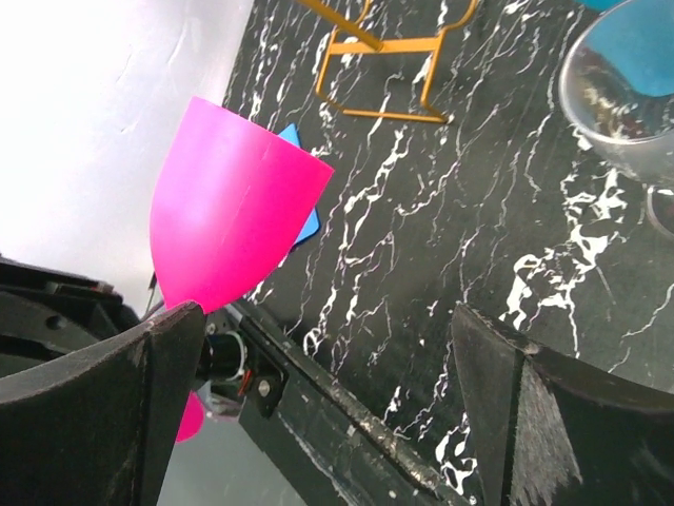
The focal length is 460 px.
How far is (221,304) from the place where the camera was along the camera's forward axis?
0.245 meters

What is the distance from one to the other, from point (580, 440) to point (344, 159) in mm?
492

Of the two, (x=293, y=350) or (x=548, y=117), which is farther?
(x=293, y=350)

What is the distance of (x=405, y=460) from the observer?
44.0 centimetres

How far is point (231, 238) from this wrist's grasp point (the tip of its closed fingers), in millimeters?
89

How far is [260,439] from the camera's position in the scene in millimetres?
593

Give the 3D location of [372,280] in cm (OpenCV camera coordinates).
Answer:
(3.8, 3.0, 49.0)

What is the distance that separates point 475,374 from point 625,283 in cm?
26.7

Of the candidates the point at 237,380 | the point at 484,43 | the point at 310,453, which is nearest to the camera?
the point at 484,43

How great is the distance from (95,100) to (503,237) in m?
0.600

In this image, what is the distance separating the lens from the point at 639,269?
0.319 m

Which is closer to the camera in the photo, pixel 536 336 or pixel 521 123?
pixel 536 336

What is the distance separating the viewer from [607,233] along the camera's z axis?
33.7 cm

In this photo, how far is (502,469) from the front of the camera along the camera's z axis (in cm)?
10.1

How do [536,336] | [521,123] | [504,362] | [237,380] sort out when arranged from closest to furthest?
[504,362]
[536,336]
[521,123]
[237,380]

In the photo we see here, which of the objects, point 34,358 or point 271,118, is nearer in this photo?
point 34,358

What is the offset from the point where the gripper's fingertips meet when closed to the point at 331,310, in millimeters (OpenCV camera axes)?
(-3, 47, 380)

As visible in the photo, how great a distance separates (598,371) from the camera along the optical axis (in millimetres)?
85

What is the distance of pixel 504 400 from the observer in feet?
0.327

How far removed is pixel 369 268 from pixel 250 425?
285 mm

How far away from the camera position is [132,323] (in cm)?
31.2

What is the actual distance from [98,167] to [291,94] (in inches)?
12.70

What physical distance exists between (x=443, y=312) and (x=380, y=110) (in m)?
0.236

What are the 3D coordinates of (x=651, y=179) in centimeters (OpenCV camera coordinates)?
(13.3, -3.1, 18.8)

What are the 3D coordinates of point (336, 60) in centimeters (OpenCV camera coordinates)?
(0.0, -24.0, 57.1)

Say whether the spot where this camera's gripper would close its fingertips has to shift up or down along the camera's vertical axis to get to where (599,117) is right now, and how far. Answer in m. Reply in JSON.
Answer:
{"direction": "up", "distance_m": 0.072}

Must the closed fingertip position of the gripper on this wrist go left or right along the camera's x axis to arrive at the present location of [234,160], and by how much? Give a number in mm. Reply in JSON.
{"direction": "left", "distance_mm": 43}
